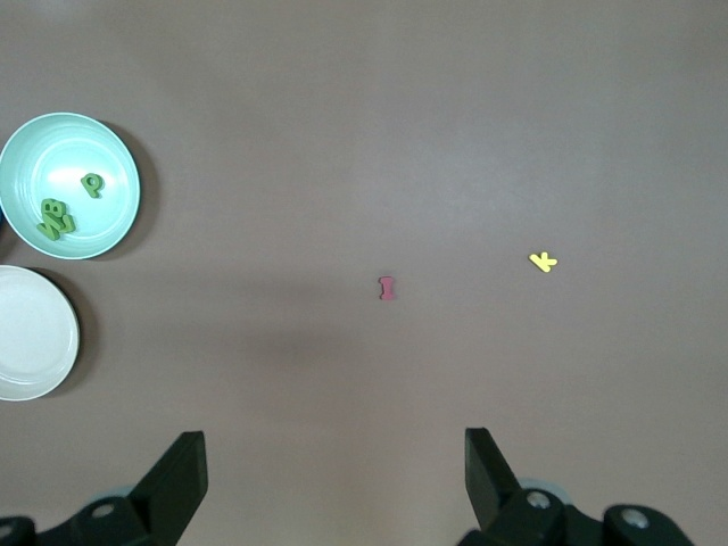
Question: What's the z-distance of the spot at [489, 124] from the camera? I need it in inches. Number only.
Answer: 23.4

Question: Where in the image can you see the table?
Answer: [336, 460]

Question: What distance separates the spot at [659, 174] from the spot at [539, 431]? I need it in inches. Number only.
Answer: 15.7

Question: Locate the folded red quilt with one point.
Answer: No folded red quilt in view

